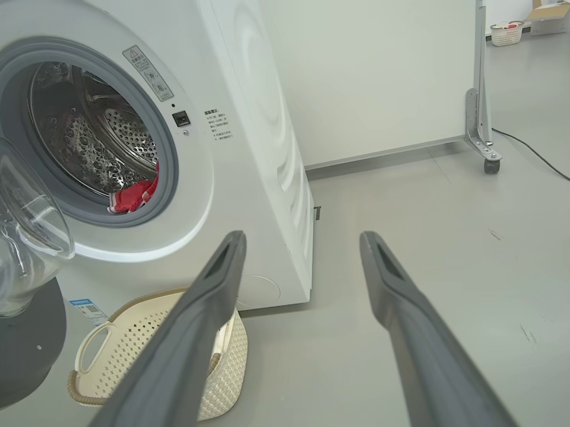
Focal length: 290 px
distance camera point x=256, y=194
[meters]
0.494
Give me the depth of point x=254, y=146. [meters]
0.464
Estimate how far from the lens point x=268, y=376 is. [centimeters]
53.0
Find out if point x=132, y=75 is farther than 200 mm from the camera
yep
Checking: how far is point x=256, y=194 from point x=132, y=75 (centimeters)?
25.0
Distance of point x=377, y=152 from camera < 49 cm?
nope
